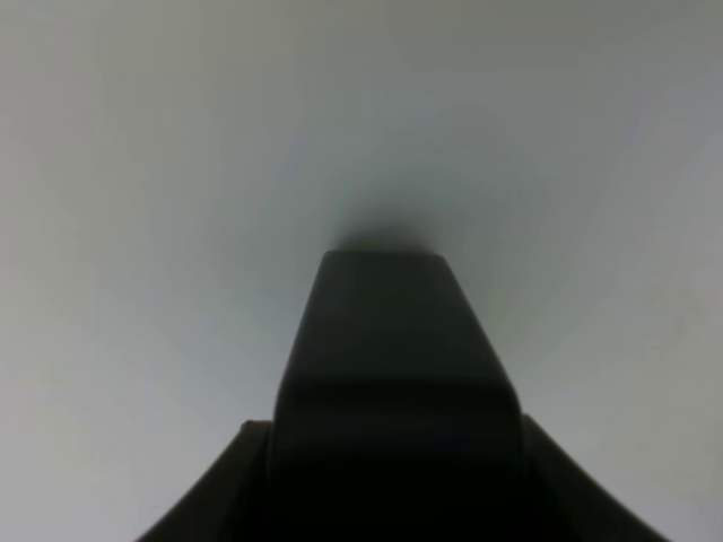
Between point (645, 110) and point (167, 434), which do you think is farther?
point (167, 434)

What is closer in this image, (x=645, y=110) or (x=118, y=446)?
(x=645, y=110)

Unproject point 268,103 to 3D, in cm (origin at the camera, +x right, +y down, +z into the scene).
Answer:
(-2.2, -3.8, 16.3)

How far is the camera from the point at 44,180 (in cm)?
16.9

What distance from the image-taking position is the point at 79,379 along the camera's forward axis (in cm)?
17.8

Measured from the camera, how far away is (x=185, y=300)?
173 millimetres

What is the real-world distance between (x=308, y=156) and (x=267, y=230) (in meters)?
0.021

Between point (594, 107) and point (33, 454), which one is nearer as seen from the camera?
point (594, 107)

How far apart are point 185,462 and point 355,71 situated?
0.108 metres

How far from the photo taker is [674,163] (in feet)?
0.529

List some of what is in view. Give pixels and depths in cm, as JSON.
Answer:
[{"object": "bottle", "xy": [394, 383], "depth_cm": 9.2}]

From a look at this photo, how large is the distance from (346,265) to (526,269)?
0.047 meters

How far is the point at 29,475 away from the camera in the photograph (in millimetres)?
184

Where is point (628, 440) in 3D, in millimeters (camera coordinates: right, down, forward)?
(68, 44, 174)

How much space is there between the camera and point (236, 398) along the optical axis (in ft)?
0.582

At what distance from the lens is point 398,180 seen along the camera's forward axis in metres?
0.165

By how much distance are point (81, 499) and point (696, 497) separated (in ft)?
0.523

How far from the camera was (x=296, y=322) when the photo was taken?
0.567ft
